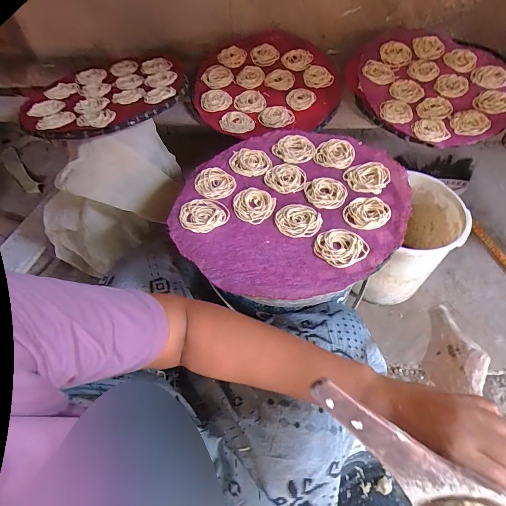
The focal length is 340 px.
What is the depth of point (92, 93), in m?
0.709
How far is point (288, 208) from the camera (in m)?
0.538
